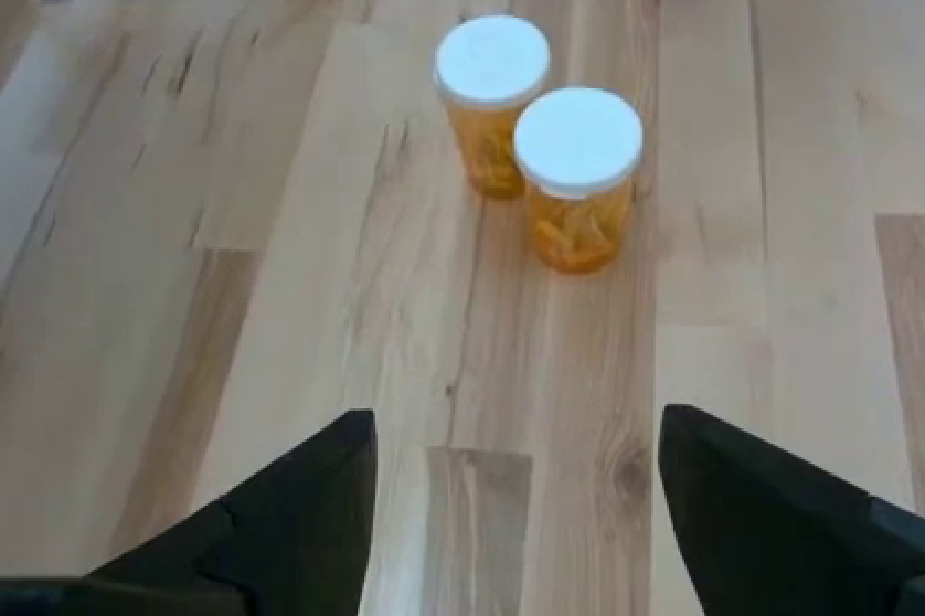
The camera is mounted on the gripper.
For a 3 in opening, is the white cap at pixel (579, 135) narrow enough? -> Yes
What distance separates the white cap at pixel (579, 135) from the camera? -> 25.3 cm
